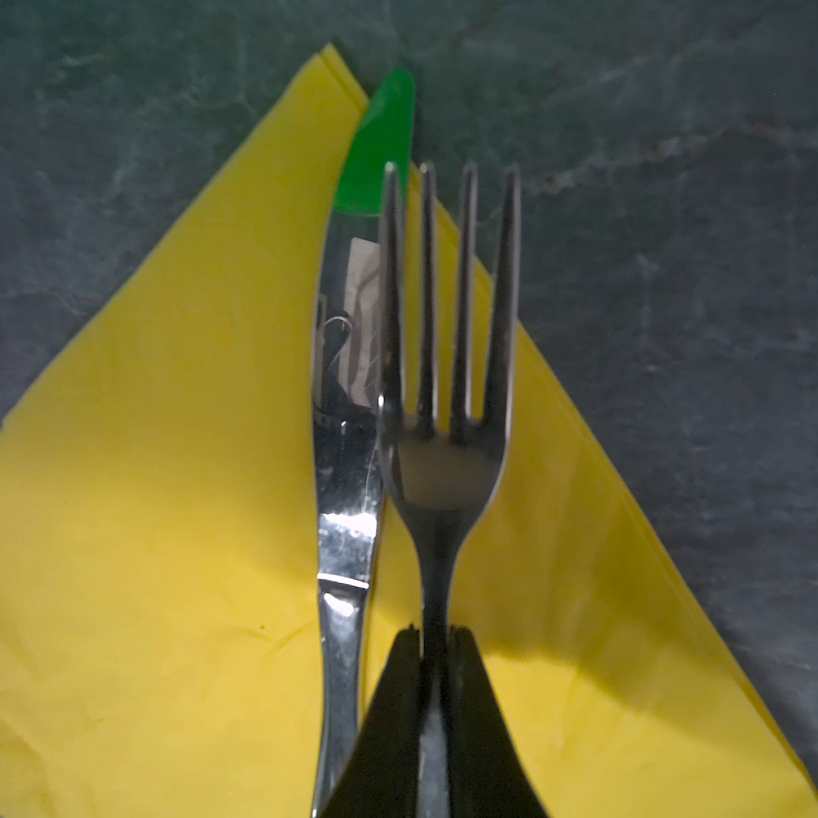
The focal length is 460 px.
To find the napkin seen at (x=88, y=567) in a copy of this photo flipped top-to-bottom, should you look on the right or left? left
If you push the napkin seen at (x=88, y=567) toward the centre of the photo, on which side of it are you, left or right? left
